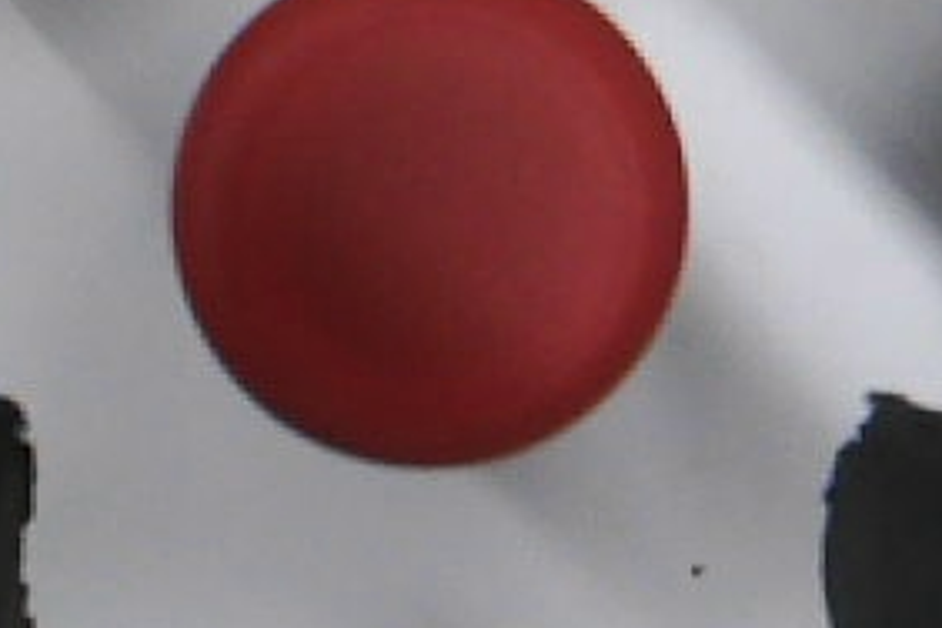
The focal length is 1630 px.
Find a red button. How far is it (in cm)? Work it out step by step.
Position in the image: (432, 202)
Edges: (248, 389), (610, 27)
Apparent size = √((610 − 248)² + (389 − 27)²) = 512 px
Actual size ≈ 3.7 cm
Distance from the camera = focal length × actual size ÷ apparent size = 1630 × 3.7 ÷ 512 = 11.8 cm
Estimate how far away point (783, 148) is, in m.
0.198
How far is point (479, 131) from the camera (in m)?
0.118
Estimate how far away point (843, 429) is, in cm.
20.2
